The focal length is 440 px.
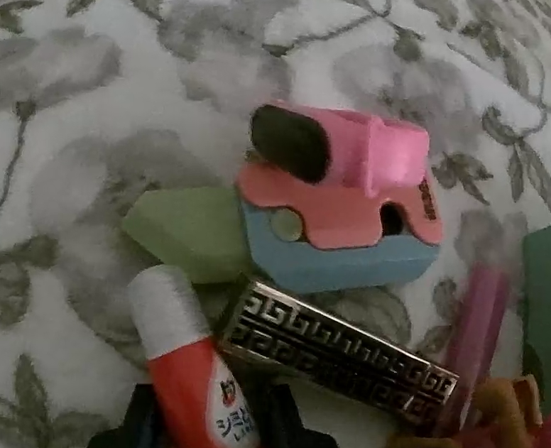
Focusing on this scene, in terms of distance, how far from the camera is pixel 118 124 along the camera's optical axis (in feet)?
0.48

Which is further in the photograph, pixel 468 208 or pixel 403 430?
pixel 468 208

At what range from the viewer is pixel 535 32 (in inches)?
10.50

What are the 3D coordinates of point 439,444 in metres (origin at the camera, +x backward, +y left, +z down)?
(-0.114, -0.053, 0.064)

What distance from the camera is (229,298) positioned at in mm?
122

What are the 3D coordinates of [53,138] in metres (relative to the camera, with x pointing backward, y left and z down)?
(-0.137, 0.076, -0.032)

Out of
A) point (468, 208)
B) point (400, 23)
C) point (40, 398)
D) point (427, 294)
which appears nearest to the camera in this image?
point (40, 398)

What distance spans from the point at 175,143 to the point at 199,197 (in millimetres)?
31

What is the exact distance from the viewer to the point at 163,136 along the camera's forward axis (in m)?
0.15

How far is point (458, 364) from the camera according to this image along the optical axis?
147 mm

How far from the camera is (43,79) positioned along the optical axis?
0.14 meters

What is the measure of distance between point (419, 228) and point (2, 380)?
14.3 cm

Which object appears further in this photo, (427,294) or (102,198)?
(427,294)

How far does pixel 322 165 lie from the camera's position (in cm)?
10.5

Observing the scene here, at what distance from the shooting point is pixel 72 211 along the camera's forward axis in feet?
0.43

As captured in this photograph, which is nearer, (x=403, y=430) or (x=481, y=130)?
(x=403, y=430)

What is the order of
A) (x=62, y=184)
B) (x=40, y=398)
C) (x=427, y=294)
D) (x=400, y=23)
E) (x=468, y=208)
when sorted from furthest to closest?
1. (x=400, y=23)
2. (x=468, y=208)
3. (x=427, y=294)
4. (x=62, y=184)
5. (x=40, y=398)

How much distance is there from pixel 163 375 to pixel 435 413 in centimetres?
9.1

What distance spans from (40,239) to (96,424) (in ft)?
0.20

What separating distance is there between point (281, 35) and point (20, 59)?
10.8 centimetres

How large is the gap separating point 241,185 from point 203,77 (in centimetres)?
5.9

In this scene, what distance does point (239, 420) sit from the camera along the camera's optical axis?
0.344ft

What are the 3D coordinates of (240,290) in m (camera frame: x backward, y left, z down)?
(-0.120, 0.010, 0.018)
